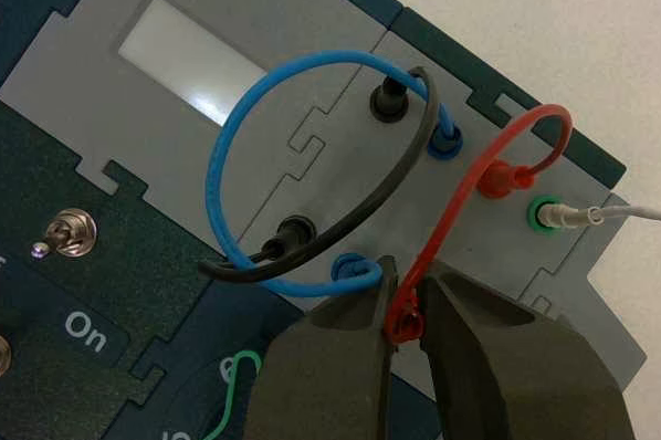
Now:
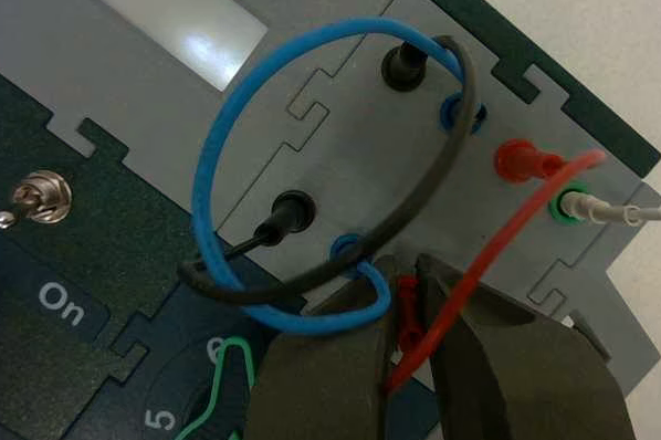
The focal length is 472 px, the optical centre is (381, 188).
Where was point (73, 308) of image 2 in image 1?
[96, 335]
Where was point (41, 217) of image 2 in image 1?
[69, 250]
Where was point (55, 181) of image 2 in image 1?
[83, 217]
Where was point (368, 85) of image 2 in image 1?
[359, 119]
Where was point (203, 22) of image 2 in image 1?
[213, 73]
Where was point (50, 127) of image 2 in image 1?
[79, 170]
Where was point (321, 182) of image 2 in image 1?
[320, 207]
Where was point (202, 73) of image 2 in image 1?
[211, 115]
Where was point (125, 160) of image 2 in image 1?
[145, 196]
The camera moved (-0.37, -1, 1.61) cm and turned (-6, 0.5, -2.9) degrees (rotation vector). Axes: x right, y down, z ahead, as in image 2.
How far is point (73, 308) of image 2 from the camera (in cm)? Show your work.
In image 1: (96, 335)
Lens distortion: small
Corrected for the turn = (96, 335) rotated by (6, -0.5, 2.9) degrees = (92, 269)
Shift in y = 269 − 308 = -39 px
Pixels from centre = 269 − 188 = 81 px
Depth = (focal length × move down − pixels from centre × move ahead) / shift = (472 × (-1) − 81 × 1.61) / (-39) = (-472 − 130.41) / (-39) = -602.41 / (-39) = 15.4 cm
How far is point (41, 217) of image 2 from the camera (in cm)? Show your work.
In image 1: (69, 250)
Lens distortion: small
Corrected for the turn = (69, 250) rotated by (6, -0.5, 2.9) degrees = (64, 185)
Shift in y = 185 − 217 = -32 px
Pixels from centre = 185 − 188 = -3 px
Depth = (focal length × move down − pixels from centre × move ahead) / shift = (472 × (-1) − (-3) × 1.61) / (-32) = (-472 − (-4.83)) / (-32) = -467.17 / (-32) = 14.6 cm
